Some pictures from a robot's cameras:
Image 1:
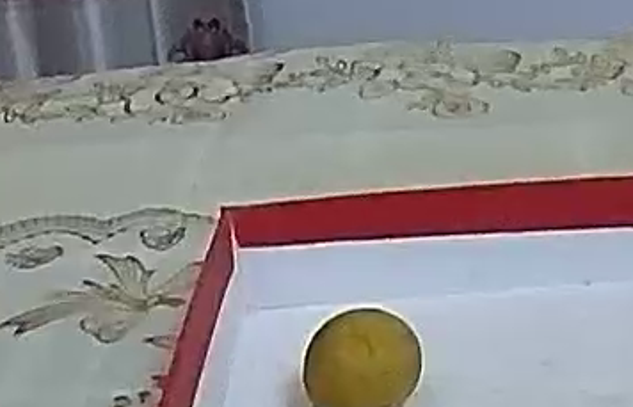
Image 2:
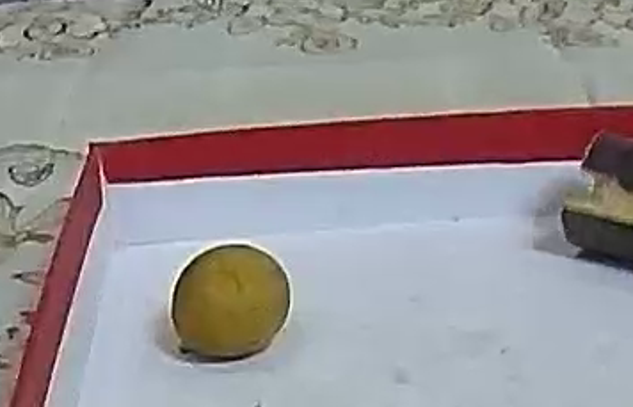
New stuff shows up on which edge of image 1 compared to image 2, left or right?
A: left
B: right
A

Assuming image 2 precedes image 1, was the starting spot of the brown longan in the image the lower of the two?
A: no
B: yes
A

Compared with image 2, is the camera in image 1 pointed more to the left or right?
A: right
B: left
B

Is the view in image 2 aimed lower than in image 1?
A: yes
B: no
A

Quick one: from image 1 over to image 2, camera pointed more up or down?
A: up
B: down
B

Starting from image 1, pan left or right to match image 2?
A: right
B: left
A

